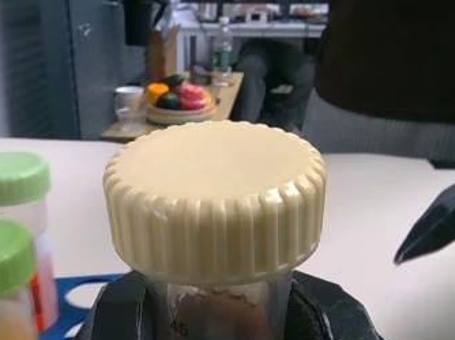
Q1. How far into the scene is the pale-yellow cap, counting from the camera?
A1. about 6.8 centimetres

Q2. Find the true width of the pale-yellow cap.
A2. about 3.0 centimetres

